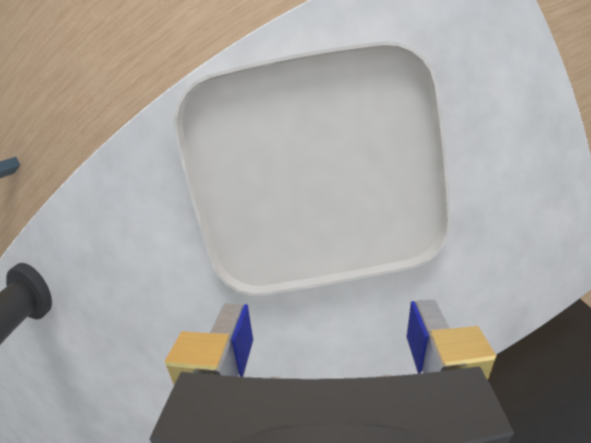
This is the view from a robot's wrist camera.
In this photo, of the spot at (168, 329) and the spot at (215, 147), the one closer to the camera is the spot at (215, 147).
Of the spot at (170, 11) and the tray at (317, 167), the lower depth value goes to the tray at (317, 167).
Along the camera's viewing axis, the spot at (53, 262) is 39.4 centimetres out.
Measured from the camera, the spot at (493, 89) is 30.4 centimetres away.
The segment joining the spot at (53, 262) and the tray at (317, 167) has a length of 38.6 centimetres.
